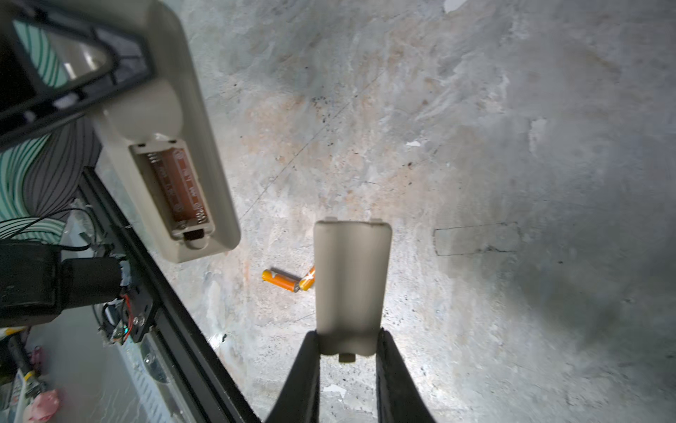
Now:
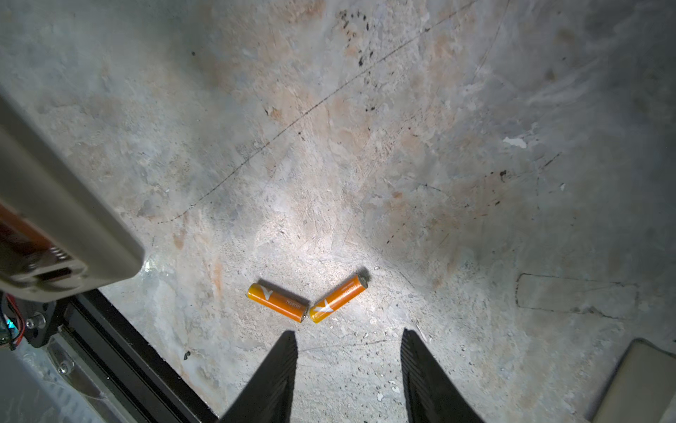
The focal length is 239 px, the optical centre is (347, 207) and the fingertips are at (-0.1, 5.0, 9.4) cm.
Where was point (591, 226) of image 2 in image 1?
[473, 186]
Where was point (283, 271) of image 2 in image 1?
[285, 259]
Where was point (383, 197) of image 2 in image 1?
[342, 195]
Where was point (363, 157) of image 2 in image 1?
[328, 173]
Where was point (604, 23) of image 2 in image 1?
[447, 69]
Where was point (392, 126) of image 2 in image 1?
[343, 151]
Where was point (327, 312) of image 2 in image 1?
[311, 280]
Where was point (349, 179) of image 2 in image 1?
[321, 188]
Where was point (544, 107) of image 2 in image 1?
[425, 120]
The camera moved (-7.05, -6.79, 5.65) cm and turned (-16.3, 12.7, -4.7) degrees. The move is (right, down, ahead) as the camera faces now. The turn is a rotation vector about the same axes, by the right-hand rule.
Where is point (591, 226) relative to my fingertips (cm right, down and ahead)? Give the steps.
In image 1: (473, 186)
Lens distortion: small
With the camera's turn undone = (473, 186) rotated by (16.3, -12.7, 4.7) degrees = (420, 127)
Shift in x = 420 - 591 = -171 px
Pixels from centre = 420 - 347 = 73 px
Depth = (focal length × move right - pixels from centre × move ahead) / shift = (239 × (-7.05) - 73 × 5.65) / (-171) = (-1684.95 - 412.45) / (-171) = -2097.4 / (-171) = 12.3 cm
Right of the camera = (x - centre x) × depth / focal length = (591 - 347) × 12.3 / 239 = 12.6 cm
Down from the camera = (y - centre y) × depth / focal length = (226 - 207) × 12.3 / 239 = 1.0 cm
From the fingertips = (right, down, depth) - fingertips = (12.6, 1.0, 12.3) - (-0.1, 5.0, 9.4) = (12.7, -4.0, 2.9) cm
Would closing now pinch that exact spot? no
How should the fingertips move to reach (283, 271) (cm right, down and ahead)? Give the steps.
In image 1: (285, 259)
Lens distortion: small
With the camera's turn undone = (285, 259) rotated by (16.3, -12.7, 4.7) degrees = (224, 184)
Shift in y = 184 - 271 = -87 px
Pixels from centre = 184 - 207 = -23 px
Depth = (focal length × move down - pixels from centre × move ahead) / shift = (239 × (-6.79) - (-23) × 5.65) / (-87) = (-1622.81 - (-129.95)) / (-87) = -1492.86 / (-87) = 17.2 cm
Right of the camera ≈ -4.6 cm
Down from the camera ≈ 4.3 cm
From the fingertips = (right, down, depth) - fingertips = (-4.6, 4.3, 17.2) - (-0.1, 5.0, 9.4) = (-4.5, -0.7, 7.8) cm
Would closing now pinch that exact spot? no
